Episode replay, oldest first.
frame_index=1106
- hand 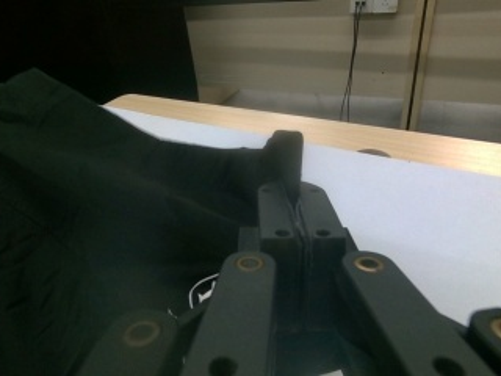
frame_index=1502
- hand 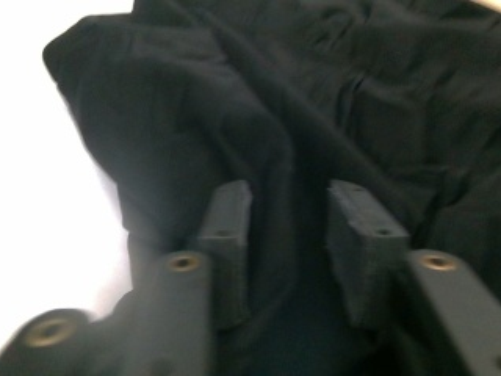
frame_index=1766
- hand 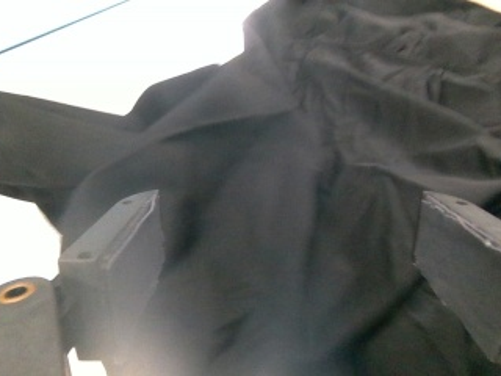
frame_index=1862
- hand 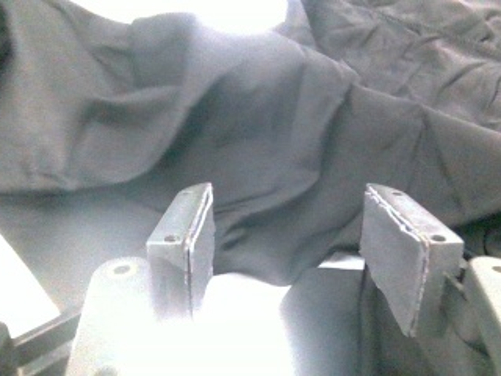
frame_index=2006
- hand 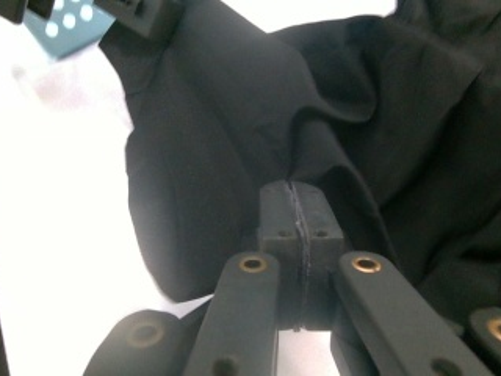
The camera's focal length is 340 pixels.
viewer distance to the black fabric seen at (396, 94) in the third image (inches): 8.6
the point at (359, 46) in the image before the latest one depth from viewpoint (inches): 8.8
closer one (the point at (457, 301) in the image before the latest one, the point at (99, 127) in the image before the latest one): point at (457, 301) in the image before the latest one
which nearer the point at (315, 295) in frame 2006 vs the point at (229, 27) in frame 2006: point at (315, 295) in frame 2006
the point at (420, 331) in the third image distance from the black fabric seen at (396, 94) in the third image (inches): 5.9
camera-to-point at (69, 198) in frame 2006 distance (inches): 8.1
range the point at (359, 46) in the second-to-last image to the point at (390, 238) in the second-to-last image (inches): 7.2
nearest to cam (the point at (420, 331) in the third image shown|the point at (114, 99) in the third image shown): point at (420, 331) in the third image shown
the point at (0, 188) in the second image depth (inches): 5.9
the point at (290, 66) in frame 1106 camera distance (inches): 60.3
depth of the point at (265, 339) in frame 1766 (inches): 5.3
